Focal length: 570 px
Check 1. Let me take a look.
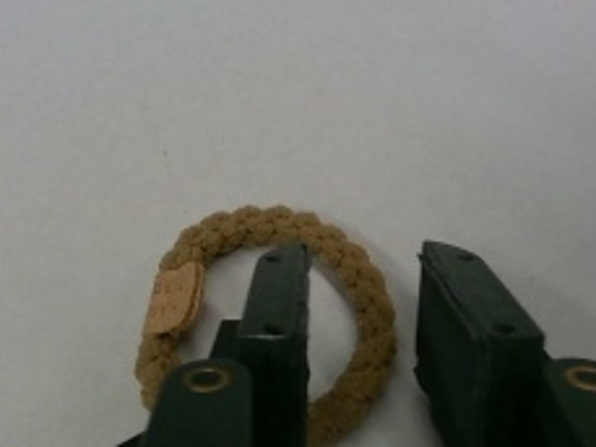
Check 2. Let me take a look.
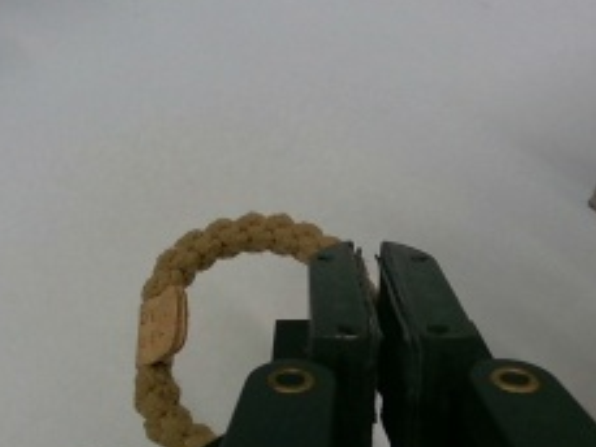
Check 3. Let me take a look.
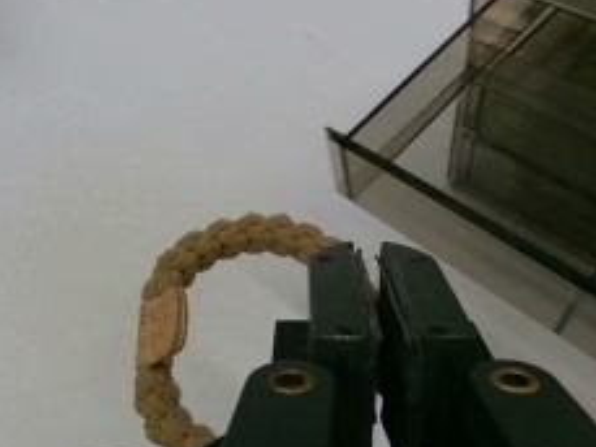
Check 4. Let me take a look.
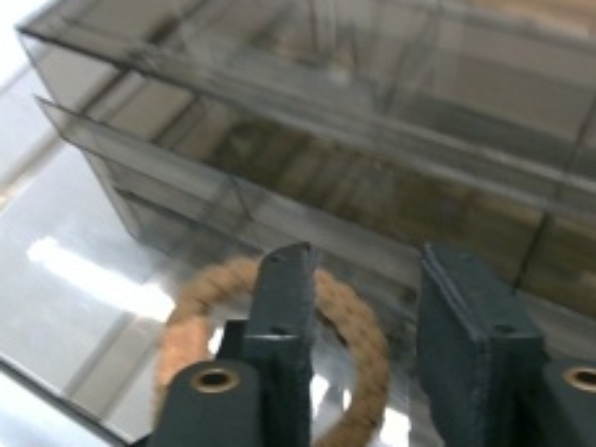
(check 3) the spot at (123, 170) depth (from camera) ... 298 millimetres
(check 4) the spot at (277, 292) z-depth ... 85 millimetres
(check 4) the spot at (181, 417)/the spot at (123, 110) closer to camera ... The spot at (181, 417)
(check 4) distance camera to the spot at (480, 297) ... 81 millimetres
